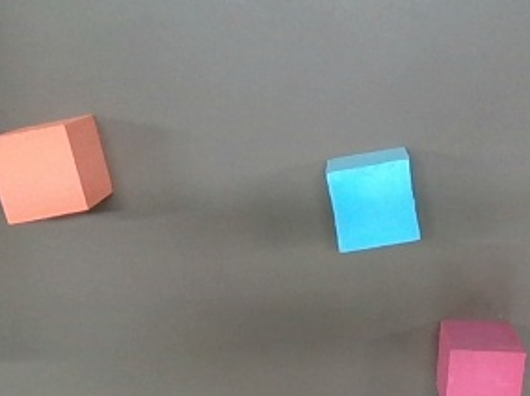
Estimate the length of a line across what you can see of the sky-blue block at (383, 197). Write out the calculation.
Actual span ≈ 5.7 cm
Opposite edges: (333, 206), (413, 193)
Span in the image = √((413 − 333)² + (206 − 193)²) = 81 px
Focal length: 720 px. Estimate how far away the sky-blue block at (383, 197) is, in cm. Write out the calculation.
Distance = focal length × actual span ÷ span in the image = 720 × 5.7 ÷ 81 = 50.7 cm
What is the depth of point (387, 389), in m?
0.62
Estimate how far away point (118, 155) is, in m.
0.56
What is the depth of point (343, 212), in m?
0.51
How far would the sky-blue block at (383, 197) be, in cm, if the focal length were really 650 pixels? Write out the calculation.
Distance = focal length × actual span ÷ span in the image = 650 × 5.7 ÷ 81 = 45.7 cm
